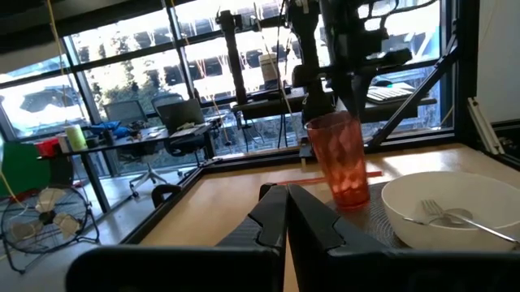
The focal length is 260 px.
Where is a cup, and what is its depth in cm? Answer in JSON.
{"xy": [333, 129], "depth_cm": 41.7}
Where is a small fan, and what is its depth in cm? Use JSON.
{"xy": [42, 226], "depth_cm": 230.2}
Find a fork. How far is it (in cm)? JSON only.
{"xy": [432, 208], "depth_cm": 41.0}
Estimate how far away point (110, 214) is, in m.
2.87
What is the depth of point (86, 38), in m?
3.46
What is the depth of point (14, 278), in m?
2.02
